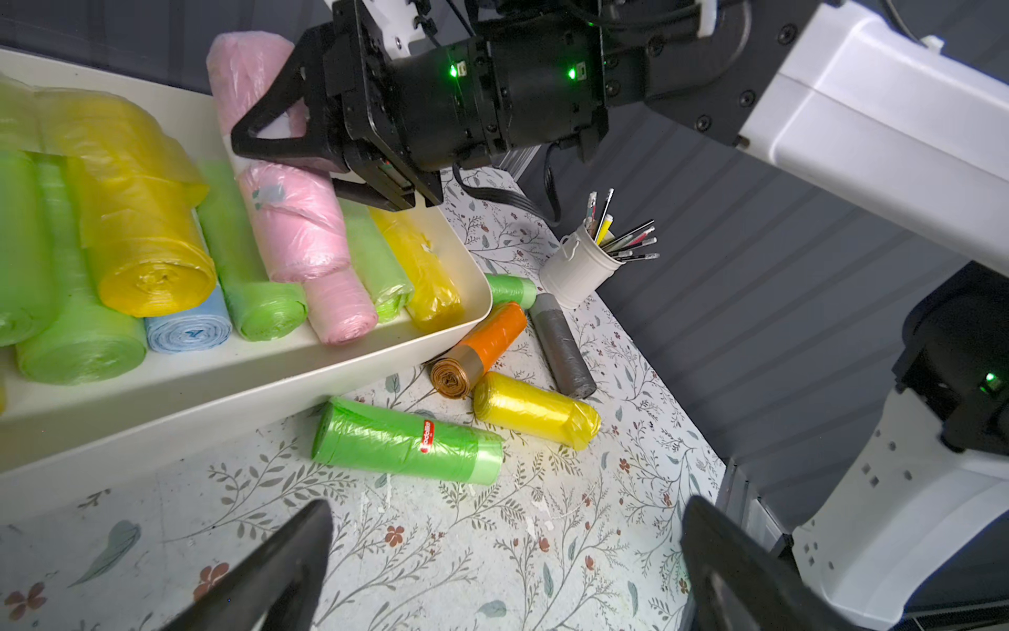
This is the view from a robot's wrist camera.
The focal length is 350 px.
(1) Distance of the orange roll at pixel (460, 366) from the lens? Give it in inches.
Solution: In this image, the depth of the orange roll at pixel (460, 366) is roughly 13.1 in.
(2) From the image, estimate how long the green roll at pixel (366, 437) really is. Give it in inches.
Solution: The longest side of the green roll at pixel (366, 437) is approximately 5.7 in.
(3) Straight-line distance, the green roll at pixel (366, 437) to the orange roll at pixel (460, 366)? Give it in inches.
Solution: Straight-line distance, the green roll at pixel (366, 437) to the orange roll at pixel (460, 366): 4.2 in.
